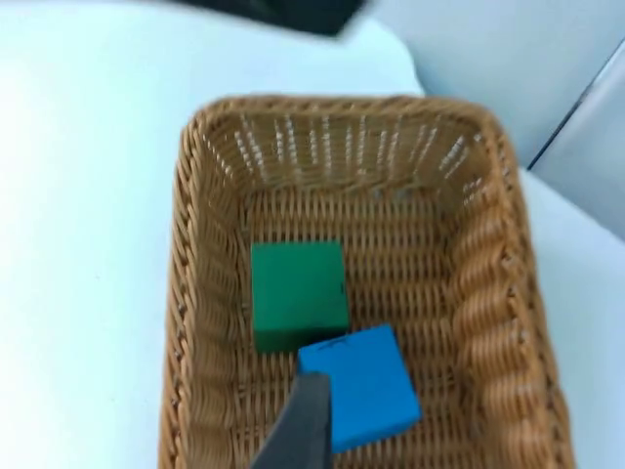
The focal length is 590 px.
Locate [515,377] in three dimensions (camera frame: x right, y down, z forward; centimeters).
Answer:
(10.8, 6.7, 31.7)

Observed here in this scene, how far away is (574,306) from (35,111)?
0.39m

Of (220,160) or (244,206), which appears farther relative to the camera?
(244,206)

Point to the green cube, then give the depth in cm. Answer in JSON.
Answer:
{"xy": [299, 293], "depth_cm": 31.3}

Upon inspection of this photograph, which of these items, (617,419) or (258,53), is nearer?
(617,419)

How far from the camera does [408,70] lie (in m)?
0.45

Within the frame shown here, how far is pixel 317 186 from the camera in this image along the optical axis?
0.39 meters

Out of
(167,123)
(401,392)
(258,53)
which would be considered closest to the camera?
(401,392)

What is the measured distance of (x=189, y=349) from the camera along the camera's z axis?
0.30 meters

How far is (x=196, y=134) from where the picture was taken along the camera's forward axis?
0.34m

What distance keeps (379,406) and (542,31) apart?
248 millimetres

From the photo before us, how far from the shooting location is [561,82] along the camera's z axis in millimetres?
384

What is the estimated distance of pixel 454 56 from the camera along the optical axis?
17.01 inches

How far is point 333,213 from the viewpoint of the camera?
15.37 inches

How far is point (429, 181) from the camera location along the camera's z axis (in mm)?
391

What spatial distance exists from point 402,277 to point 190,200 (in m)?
0.14

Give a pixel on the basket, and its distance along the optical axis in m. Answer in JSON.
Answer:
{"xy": [210, 293], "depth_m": 0.331}

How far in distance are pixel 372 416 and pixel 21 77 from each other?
1.113 feet

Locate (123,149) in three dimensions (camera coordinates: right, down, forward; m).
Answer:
(-0.128, -0.069, 0.410)

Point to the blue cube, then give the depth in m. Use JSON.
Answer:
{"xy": [366, 386], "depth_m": 0.296}
